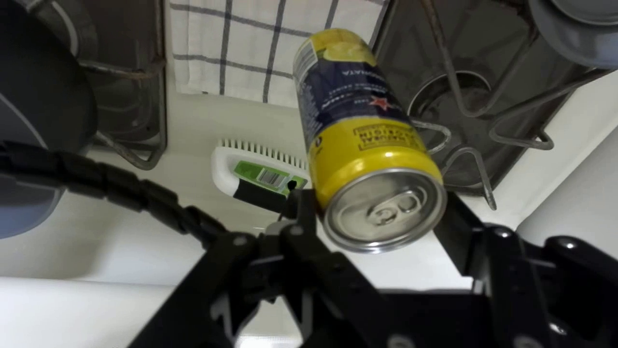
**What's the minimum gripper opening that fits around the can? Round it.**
5 centimetres

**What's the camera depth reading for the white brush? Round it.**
36 centimetres

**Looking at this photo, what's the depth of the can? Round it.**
16 centimetres

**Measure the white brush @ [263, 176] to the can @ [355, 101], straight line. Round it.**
21 centimetres

